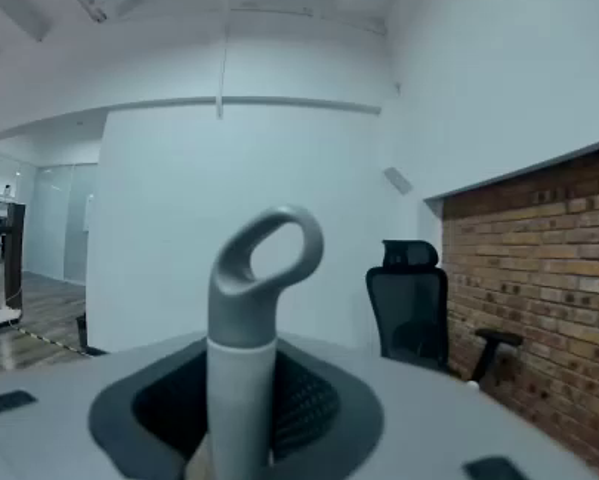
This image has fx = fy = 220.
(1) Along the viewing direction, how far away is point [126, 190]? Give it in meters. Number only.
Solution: 1.320
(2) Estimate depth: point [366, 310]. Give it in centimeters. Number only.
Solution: 158.9
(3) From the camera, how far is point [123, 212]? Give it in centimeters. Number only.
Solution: 131.9
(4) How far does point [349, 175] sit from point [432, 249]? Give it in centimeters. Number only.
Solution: 73.2
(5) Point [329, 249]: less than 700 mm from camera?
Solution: nope
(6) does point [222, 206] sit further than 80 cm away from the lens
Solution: yep
